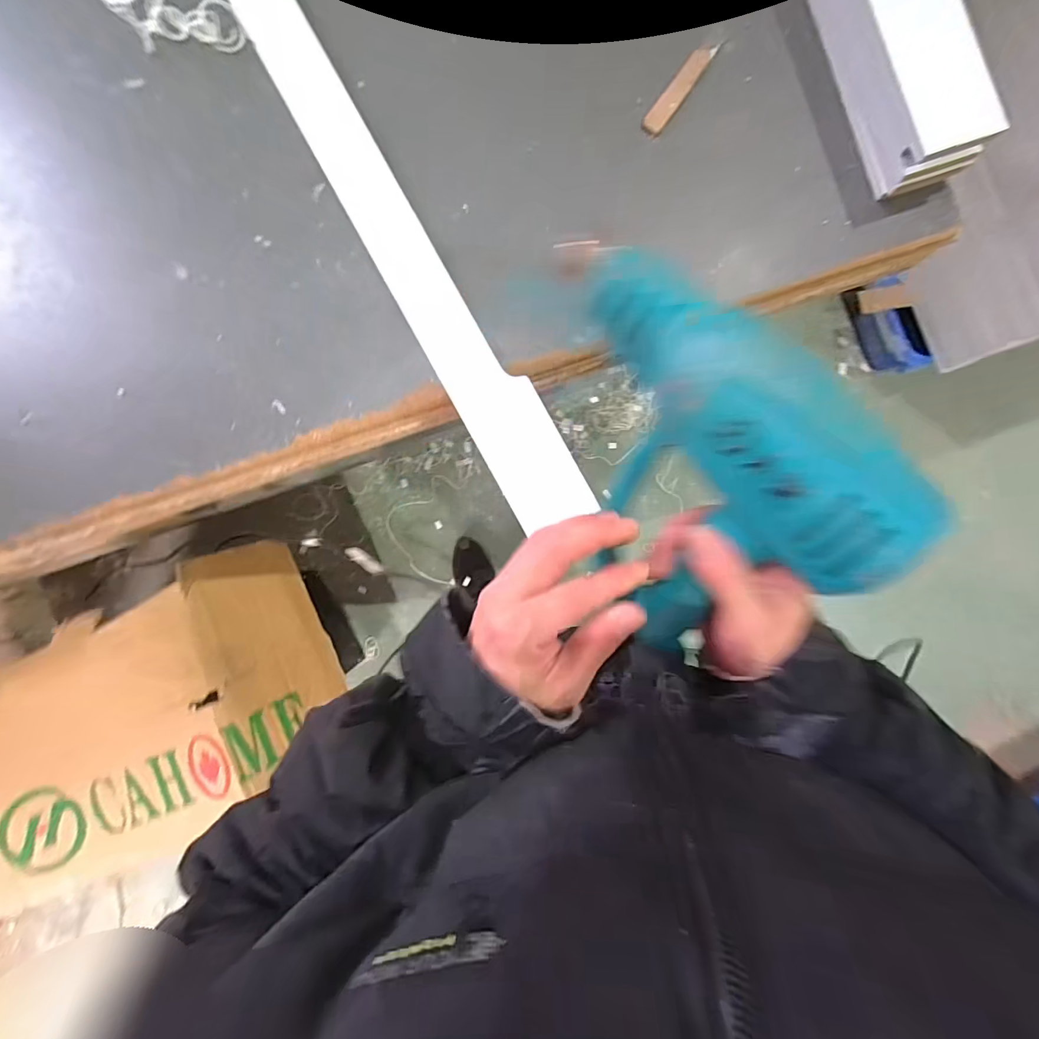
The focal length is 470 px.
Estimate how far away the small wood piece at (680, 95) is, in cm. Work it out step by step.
Opposite edges: (710, 46), (646, 133)
Actual size ~ 11.5 cm
Apparent size = sqrt((710 - 646)**2 + (133 - 46)**2) = 108 px
Depth = focal length * actual size / apparent size = 470 * 11.5 / 108 = 50.0 cm
